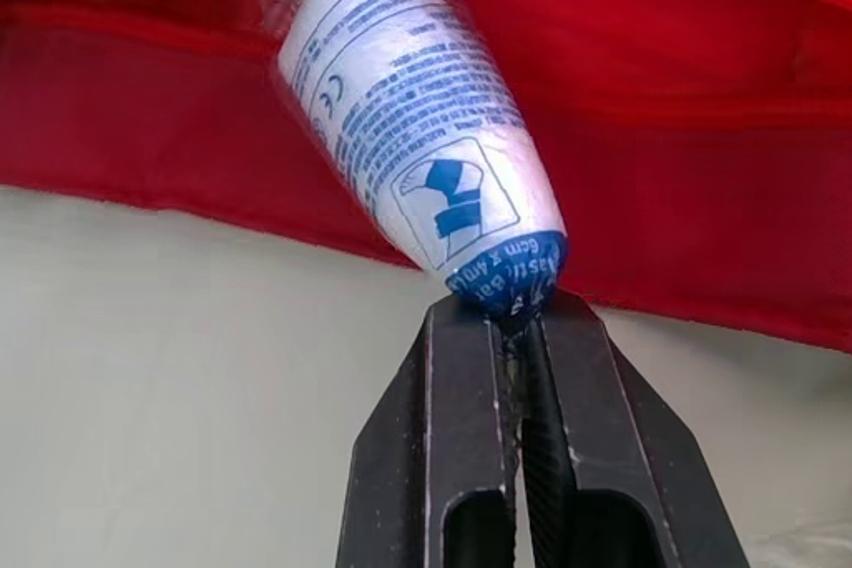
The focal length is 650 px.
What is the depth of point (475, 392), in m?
0.068
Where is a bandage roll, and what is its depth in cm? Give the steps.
Position in the image: (414, 120)
Endpoints: (344, 180), (501, 81)
Apparent span = √((501 - 344)² + (180 - 81)²) = 186 px
Actual span ≈ 2.8 cm
Depth = focal length × actual span / apparent span = 650 × 2.8 / 186 = 9.8 cm
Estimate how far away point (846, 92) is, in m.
0.101
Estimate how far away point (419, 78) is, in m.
0.093
